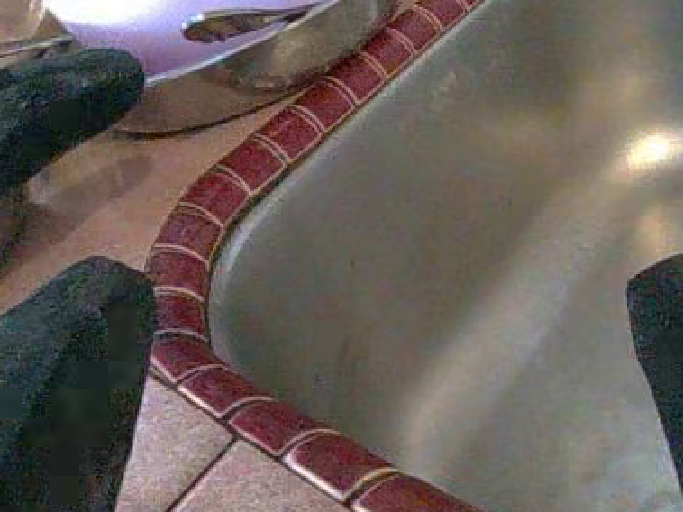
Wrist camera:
How far is the surface at (464, 256) away from the surface at (361, 370)?
Options: 0.018 m | 0.036 m | 0.009 m | 0.073 m
=> 0.073 m
How far into the scene is the surface at (51, 420), counting from the camera?
Options: 0.007 m | 0.015 m | 0.068 m | 0.032 m
=> 0.068 m
Distance from camera: which is greater, the surface at (352, 265) or the surface at (464, 256)?
Options: the surface at (352, 265) | the surface at (464, 256)
=> the surface at (464, 256)
